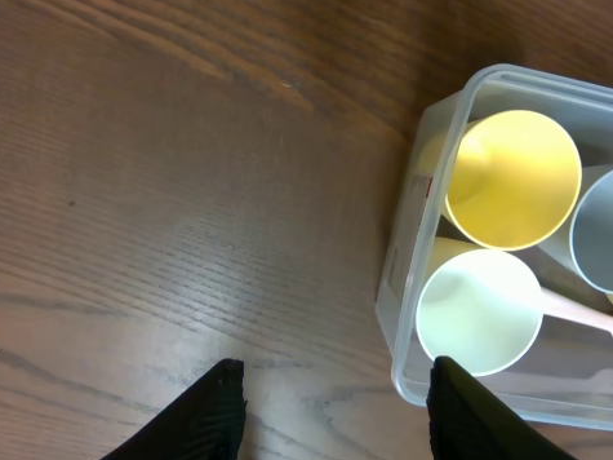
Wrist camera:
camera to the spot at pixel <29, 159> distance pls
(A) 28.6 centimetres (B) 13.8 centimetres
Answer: A
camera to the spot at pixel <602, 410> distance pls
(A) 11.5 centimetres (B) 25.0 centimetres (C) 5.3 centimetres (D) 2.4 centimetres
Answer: B
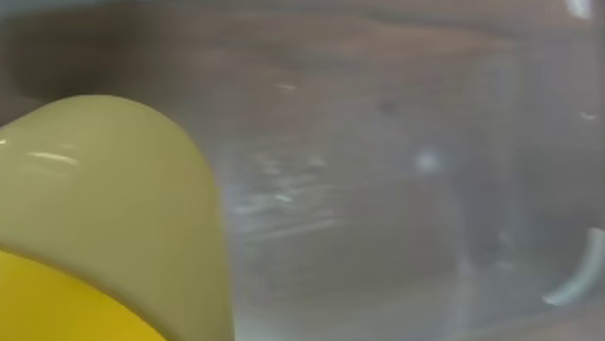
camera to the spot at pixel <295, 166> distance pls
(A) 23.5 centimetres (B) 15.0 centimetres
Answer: A
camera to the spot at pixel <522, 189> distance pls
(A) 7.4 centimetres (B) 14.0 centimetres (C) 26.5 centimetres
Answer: C
